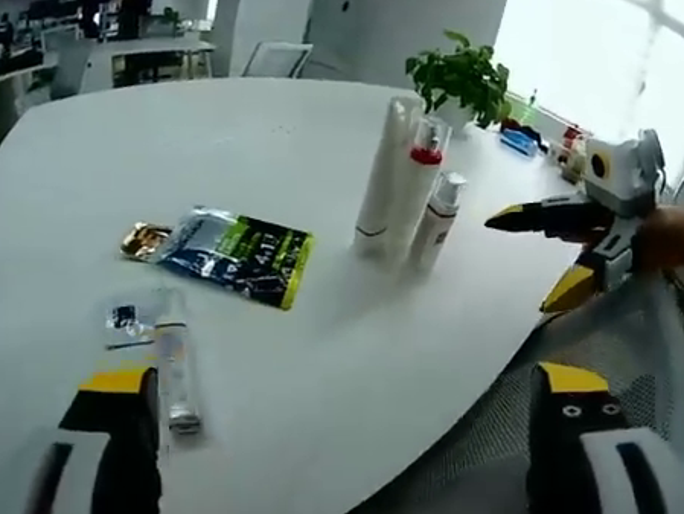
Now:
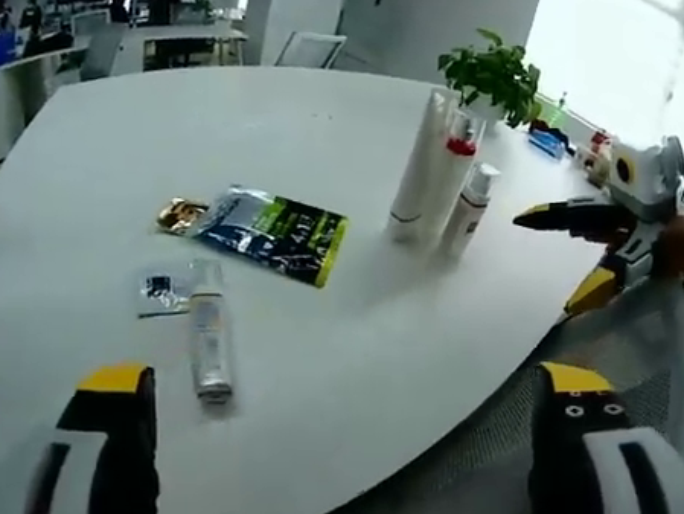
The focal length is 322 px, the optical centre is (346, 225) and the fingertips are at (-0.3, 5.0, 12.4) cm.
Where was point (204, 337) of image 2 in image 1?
[169, 368]
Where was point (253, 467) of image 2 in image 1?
[230, 495]
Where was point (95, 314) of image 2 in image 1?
[65, 347]
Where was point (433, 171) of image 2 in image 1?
[398, 182]
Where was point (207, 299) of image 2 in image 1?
[171, 330]
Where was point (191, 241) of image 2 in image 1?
[155, 267]
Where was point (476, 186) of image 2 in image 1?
[443, 196]
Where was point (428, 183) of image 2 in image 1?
[394, 194]
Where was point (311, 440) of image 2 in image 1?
[286, 464]
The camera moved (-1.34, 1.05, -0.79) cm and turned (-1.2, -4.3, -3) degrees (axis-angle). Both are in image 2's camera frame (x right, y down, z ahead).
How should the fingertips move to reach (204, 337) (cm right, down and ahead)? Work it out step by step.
In image 1: (169, 368)
Lens distortion: too large to triangulate
Estimated depth ≈ 20.7 cm
Right of the camera ≈ -10.3 cm
Down from the camera ≈ 8.1 cm
From the fingertips = (right, down, depth) − fingertips = (-10.3, 8.1, 20.7) − (-0.3, 5.0, 12.4) = (-10.0, 3.1, 8.3) cm
Between the fingers? no
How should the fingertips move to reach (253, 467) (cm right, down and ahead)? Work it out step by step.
In image 1: (230, 495)
Lens distortion: too large to triangulate
Estimated depth ≈ 16.4 cm
Right of the camera ≈ -6.2 cm
Down from the camera ≈ 16.2 cm
From the fingertips = (right, down, depth) − fingertips = (-6.2, 16.2, 16.4) − (-0.3, 5.0, 12.4) = (-5.9, 11.2, 4.0) cm
Between the fingers? no
